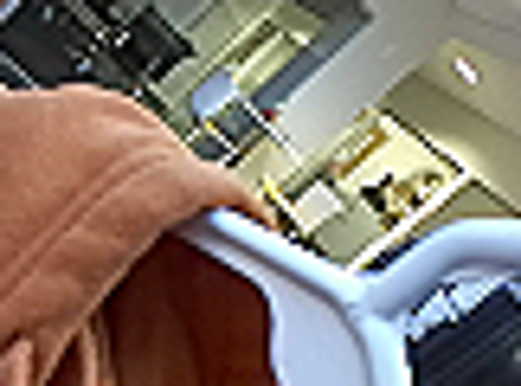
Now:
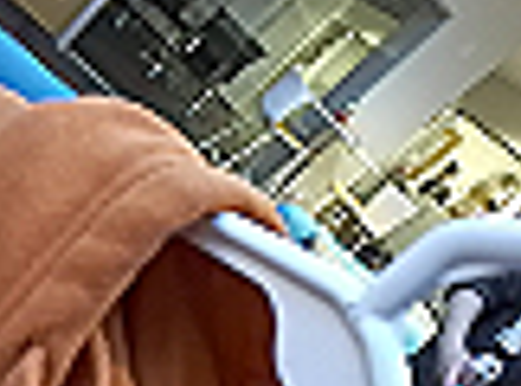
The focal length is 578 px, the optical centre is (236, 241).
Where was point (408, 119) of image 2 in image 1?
[335, 118]
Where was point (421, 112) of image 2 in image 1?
[346, 111]
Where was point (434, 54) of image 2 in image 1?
[358, 55]
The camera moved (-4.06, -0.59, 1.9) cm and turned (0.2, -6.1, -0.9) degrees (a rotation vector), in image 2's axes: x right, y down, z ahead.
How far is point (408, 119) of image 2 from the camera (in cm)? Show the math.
Same point in image 1: (335, 118)
Lens distortion: small
Without the rotation = (335, 118) rotated by (-0.2, 6.1, 0.9) degrees = (402, 119)
Parallax in x = 402 - 408 = -6 px, too small to triangulate
Depth by eye ≈ 378.1 cm
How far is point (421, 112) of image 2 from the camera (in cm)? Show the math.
Same point in image 1: (346, 111)
Lens distortion: small
Without the rotation = (346, 111) rotated by (-0.2, 6.1, 0.9) degrees = (413, 112)
Parallax in x = 413 - 421 = -8 px, too small to triangulate
Depth by eye ≈ 377.8 cm
